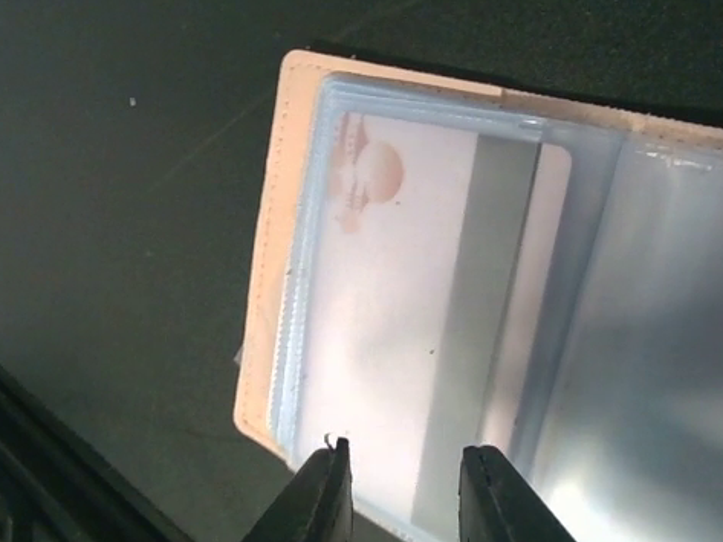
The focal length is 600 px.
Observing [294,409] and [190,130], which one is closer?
[294,409]

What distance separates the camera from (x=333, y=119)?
0.136m

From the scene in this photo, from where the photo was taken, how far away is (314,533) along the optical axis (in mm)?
65

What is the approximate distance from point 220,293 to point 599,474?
0.115 m

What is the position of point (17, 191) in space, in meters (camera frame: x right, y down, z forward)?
(-0.146, -0.034, 0.258)

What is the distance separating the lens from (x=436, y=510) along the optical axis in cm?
13.0

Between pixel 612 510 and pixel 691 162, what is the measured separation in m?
0.063

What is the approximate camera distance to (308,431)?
0.153m

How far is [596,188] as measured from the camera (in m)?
0.101

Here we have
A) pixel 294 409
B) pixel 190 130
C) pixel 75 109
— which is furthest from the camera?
pixel 75 109

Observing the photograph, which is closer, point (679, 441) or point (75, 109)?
point (679, 441)

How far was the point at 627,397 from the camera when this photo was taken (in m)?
0.102

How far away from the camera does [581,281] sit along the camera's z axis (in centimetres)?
10.4

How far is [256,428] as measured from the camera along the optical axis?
17.2 cm

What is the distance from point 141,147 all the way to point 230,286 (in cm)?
5.9

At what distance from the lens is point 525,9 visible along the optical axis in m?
0.111

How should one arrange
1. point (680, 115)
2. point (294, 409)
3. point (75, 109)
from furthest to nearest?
point (75, 109), point (294, 409), point (680, 115)

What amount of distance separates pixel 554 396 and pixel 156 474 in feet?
0.517

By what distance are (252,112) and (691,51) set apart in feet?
0.348

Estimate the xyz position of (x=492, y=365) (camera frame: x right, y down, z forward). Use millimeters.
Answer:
(26, 19, 116)

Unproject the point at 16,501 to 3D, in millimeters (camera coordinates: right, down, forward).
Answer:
(-159, 106, 280)

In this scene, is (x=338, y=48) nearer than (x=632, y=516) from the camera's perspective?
No

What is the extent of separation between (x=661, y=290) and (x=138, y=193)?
0.163 m
